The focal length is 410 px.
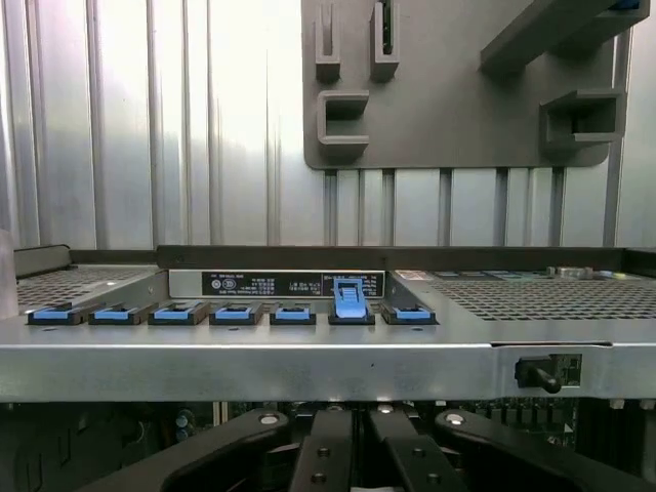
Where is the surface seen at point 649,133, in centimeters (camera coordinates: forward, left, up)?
(28.1, -22.7, 8.3)

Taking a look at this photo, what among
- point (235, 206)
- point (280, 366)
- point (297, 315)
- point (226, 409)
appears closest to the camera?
point (280, 366)

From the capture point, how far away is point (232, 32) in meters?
0.273

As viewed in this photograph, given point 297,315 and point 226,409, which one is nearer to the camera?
point 297,315

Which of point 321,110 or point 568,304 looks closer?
point 568,304

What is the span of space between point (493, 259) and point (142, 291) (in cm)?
22.0

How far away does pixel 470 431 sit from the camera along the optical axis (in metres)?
0.095

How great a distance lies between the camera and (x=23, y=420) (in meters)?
0.143

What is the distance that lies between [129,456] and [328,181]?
0.207m

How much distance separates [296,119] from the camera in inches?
10.94

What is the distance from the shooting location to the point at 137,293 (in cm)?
22.0

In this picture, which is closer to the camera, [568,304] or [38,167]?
[568,304]

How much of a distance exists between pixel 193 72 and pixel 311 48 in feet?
0.270

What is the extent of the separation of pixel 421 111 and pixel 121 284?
0.215 m

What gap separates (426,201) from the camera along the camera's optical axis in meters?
0.284

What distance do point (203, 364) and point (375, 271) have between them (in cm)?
16.7

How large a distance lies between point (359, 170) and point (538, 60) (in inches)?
5.59

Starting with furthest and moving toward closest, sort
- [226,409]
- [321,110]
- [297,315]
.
[226,409] → [321,110] → [297,315]

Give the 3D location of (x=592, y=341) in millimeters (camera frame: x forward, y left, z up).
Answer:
(118, -79, -27)

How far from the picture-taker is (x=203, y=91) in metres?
0.276

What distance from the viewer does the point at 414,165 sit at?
27.7 cm

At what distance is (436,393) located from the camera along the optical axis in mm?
117

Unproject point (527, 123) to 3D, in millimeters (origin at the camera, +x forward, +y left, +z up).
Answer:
(275, -138, 88)
